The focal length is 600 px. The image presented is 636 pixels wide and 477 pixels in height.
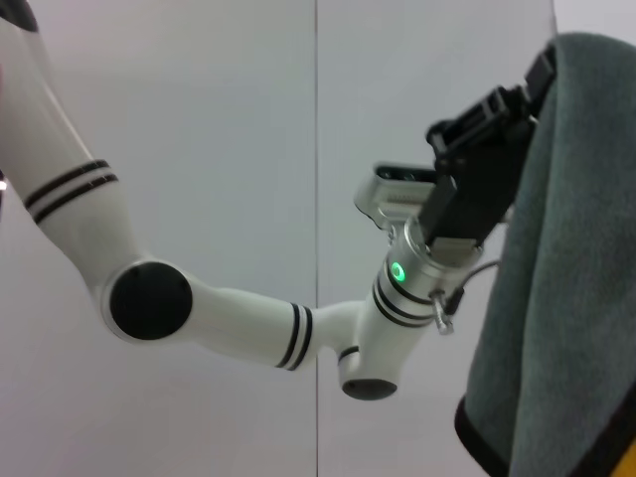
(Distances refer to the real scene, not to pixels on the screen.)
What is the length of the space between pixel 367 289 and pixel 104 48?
48.1 centimetres

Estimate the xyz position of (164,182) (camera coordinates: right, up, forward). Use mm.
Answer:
(-212, 77, 799)

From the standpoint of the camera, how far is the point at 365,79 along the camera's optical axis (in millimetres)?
901

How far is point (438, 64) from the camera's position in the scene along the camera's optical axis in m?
0.932

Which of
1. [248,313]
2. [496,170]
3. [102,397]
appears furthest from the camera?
[102,397]

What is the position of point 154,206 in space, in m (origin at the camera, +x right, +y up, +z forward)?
(-0.223, 0.044, 0.789)

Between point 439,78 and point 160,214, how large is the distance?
0.467m

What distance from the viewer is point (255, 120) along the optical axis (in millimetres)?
848

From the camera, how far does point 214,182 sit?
81.6 centimetres

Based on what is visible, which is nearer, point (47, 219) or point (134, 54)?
point (47, 219)

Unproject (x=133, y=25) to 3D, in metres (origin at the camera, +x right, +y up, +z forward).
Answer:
(-0.261, 0.294, 0.831)

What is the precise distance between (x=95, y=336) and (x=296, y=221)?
29.5 cm

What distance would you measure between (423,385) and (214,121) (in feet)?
1.511

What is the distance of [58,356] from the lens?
72.5 centimetres

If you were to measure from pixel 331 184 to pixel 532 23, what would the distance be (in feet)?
1.458

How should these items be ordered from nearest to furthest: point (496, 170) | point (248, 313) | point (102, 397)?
point (496, 170)
point (248, 313)
point (102, 397)

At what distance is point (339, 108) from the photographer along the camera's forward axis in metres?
0.881

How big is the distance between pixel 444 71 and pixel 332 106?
193mm

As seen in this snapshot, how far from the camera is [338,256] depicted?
0.834m

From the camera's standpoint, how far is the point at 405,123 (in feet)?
2.950

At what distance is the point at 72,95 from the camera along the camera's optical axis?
78.9 cm

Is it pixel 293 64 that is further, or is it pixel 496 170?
pixel 293 64

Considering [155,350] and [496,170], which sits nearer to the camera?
[496,170]
